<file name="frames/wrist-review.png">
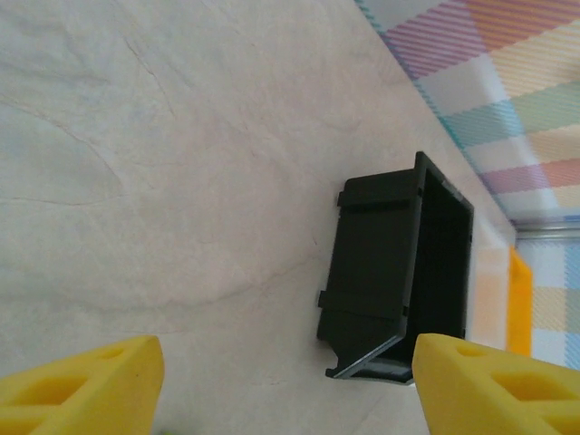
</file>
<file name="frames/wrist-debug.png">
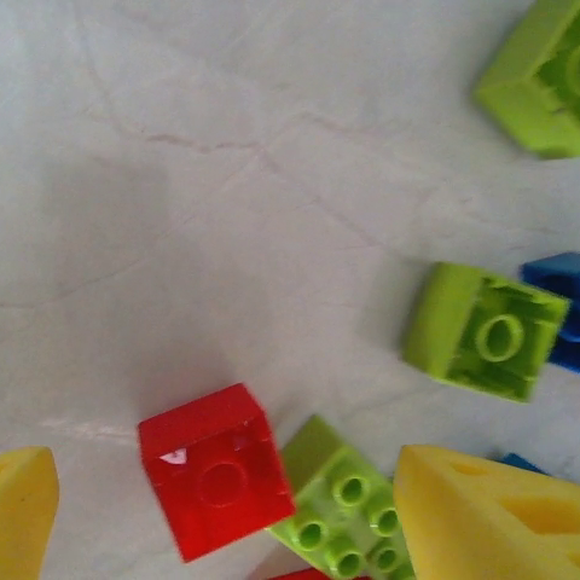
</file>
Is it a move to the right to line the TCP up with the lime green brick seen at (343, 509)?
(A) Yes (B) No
A
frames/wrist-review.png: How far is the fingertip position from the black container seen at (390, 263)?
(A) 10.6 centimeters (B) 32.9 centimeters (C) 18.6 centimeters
C
